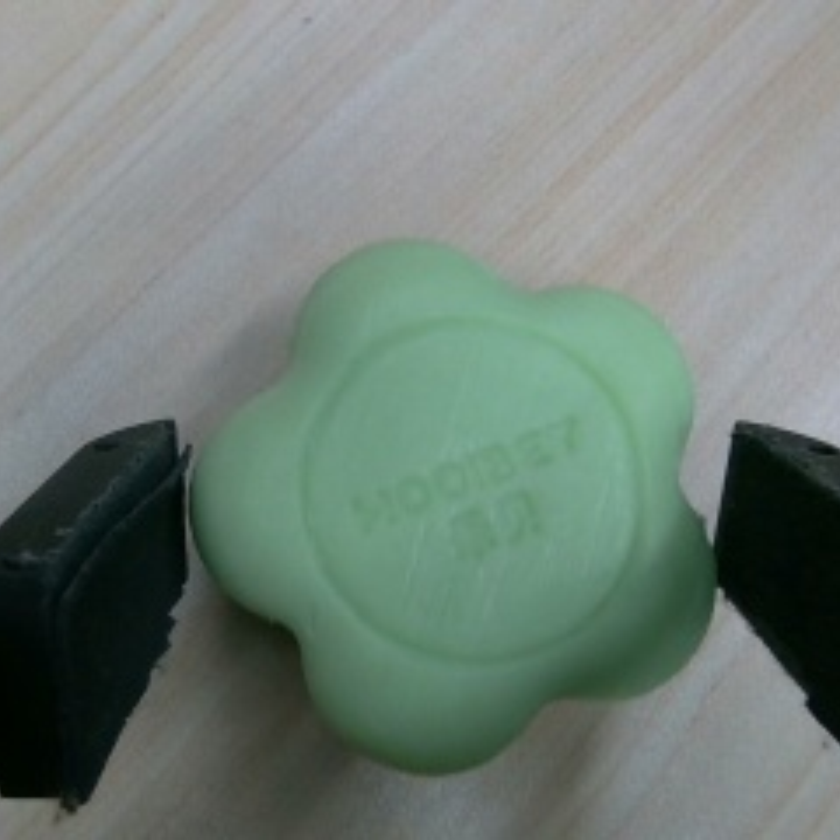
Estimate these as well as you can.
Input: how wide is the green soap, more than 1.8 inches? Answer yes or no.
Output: Yes
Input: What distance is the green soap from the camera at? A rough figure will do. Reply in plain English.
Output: It's about 3 inches away.
